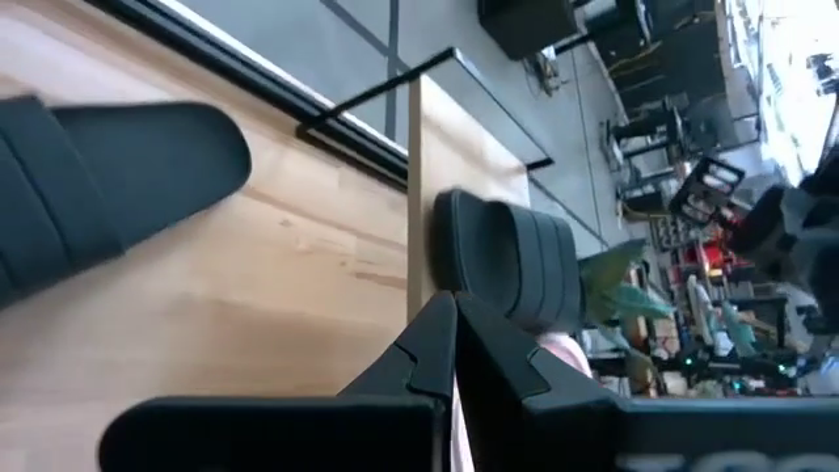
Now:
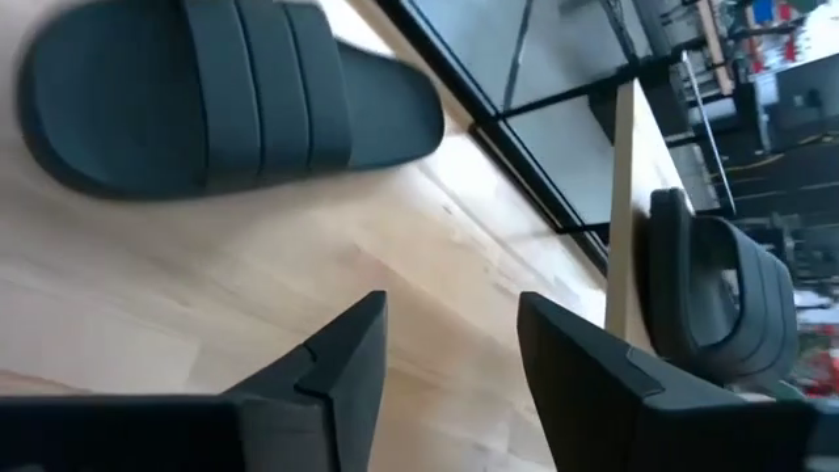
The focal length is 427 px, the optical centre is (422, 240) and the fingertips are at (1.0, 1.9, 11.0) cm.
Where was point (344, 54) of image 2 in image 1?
[90, 120]
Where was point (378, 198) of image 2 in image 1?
[204, 238]
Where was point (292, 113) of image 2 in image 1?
[30, 222]
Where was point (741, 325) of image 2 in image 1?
[522, 290]
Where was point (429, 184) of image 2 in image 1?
[259, 205]
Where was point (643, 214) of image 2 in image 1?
[431, 211]
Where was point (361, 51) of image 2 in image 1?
[118, 108]
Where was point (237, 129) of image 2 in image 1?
out of view
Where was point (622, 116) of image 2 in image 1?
[413, 114]
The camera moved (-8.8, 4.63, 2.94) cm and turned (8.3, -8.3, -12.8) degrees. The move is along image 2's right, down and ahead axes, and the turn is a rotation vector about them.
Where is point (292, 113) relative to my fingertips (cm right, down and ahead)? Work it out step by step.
Match in image 1: (30, 222)
Lens distortion: small
Without the rotation = (30, 222) rotated by (-8.3, 8.3, 12.8) degrees = (139, 212)
Disparity in x = 139 - 292 = -153 px
Pixels from centre = 139 - 422 = -283 px
Depth = (focal length * move right - pixels from centre * move ahead) / disparity = (427 * (-8.8) - (-283) * 2.94) / (-153) = (-3757.6 - (-832.02)) / (-153) = -2925.58 / (-153) = 19.1 cm
Right of the camera = (x - centre x) * depth / focal length = (292 - 422) * 19.1 / 427 = -5.8 cm
Down from the camera = (y - centre y) * depth / focal length = (113 - 240) * 19.1 / 427 = -5.7 cm
Offset = (right, down, depth) - fingertips = (-5.8, -5.7, 19.1) - (1.0, 1.9, 11.0) = (-6.8, -7.6, 8.1) cm
Between the fingers? no
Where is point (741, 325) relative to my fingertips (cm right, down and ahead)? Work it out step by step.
Match in image 1: (522, 290)
Lens distortion: small
Without the rotation = (522, 290) rotated by (-8.3, 8.3, 12.8) degrees = (572, 388)
Disparity in x = 572 - 741 = -169 px
Pixels from centre = 572 - 422 = 150 px
Depth = (focal length * move right - pixels from centre * move ahead) / disparity = (427 * (-8.8) - 150 * 2.94) / (-169) = (-3757.6 - 441) / (-169) = -4198.6 / (-169) = 24.8 cm
Right of the camera ≈ 18.8 cm
Down from the camera ≈ 5.1 cm
Offset = (right, down, depth) - fingertips = (18.8, 5.1, 24.8) - (1.0, 1.9, 11.0) = (17.8, 3.2, 13.8) cm
Between the fingers? no
